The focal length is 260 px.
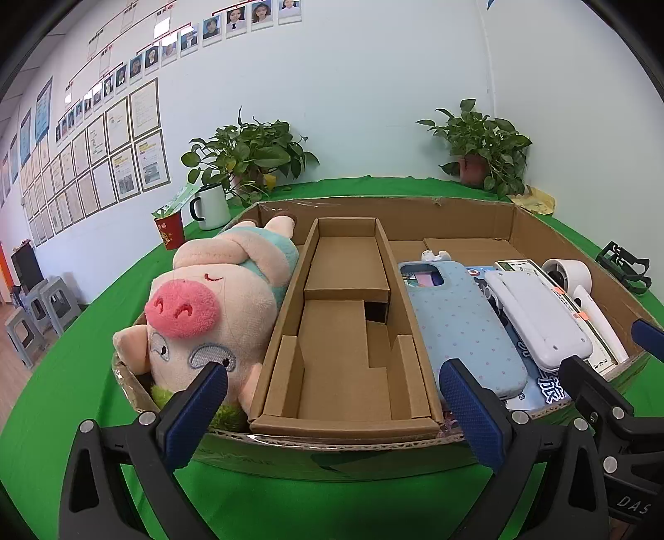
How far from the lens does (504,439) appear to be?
4.9 cm

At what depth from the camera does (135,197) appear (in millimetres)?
1022

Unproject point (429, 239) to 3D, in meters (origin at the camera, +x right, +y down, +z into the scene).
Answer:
(0.141, -0.071, 0.347)

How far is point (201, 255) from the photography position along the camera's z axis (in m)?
0.122

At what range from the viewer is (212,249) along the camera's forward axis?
12.5 centimetres

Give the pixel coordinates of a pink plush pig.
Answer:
(208, 308)

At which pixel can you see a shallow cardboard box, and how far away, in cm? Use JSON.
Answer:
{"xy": [535, 227], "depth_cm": 27.2}

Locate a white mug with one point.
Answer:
(212, 208)

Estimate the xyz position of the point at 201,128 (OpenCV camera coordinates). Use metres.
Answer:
(-0.584, -0.715, 0.867)

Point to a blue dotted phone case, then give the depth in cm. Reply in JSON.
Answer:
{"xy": [461, 324], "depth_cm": 12.9}

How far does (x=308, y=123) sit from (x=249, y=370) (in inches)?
41.08

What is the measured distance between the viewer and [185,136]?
879 millimetres

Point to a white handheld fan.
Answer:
(581, 287)

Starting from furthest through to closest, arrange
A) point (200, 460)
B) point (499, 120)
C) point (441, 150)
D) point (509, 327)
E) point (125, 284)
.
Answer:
point (441, 150)
point (499, 120)
point (125, 284)
point (509, 327)
point (200, 460)

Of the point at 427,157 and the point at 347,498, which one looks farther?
the point at 427,157

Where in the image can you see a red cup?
[170, 231]

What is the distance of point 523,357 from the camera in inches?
4.51

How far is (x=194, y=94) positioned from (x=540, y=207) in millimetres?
1451

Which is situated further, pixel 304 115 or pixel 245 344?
pixel 304 115

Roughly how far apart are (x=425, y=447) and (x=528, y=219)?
372 millimetres

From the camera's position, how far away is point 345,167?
975 mm

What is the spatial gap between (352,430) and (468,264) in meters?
0.269

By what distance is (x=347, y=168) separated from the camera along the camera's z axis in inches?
38.44
